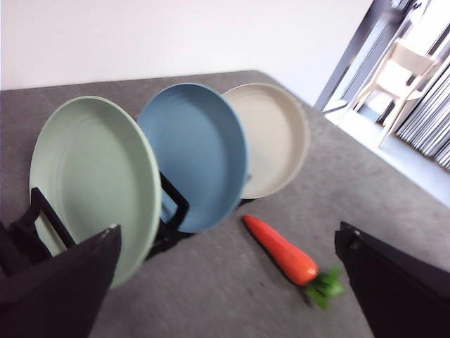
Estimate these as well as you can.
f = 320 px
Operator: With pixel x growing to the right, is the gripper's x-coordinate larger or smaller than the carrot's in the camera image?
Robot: smaller
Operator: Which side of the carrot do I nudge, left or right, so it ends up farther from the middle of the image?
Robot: left
